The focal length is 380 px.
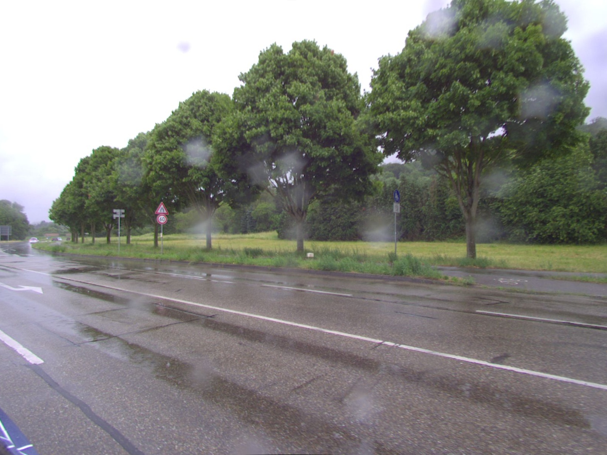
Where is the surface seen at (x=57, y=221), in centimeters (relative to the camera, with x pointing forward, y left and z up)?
(6957, 4607, 110)

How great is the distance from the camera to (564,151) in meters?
14.6

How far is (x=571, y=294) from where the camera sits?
9706 millimetres

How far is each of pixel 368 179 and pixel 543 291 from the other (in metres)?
11.7

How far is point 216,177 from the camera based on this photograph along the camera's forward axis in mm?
25094

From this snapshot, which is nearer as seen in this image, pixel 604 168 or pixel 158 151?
pixel 158 151

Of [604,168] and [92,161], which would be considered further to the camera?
[92,161]

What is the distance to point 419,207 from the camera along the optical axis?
1981 inches

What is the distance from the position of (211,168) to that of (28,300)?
16.9 m

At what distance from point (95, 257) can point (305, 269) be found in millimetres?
20362

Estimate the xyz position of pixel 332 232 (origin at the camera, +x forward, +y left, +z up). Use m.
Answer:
(57.62, -4.44, -0.74)

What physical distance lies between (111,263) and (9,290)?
55.0ft

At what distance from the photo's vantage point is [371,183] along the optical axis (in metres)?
21.1

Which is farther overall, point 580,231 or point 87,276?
point 580,231

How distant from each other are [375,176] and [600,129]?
103 feet

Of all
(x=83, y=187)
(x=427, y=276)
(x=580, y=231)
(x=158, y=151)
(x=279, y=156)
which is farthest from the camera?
(x=83, y=187)

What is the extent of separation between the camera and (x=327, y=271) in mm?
13769

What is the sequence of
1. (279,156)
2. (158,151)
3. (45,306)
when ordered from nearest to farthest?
(45,306) < (279,156) < (158,151)

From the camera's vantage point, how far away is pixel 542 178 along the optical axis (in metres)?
37.3

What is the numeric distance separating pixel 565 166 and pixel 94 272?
4079cm

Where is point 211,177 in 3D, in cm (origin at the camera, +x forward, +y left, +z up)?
(2500, 609, 325)

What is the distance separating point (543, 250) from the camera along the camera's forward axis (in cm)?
3099

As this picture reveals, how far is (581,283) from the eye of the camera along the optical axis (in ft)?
35.9
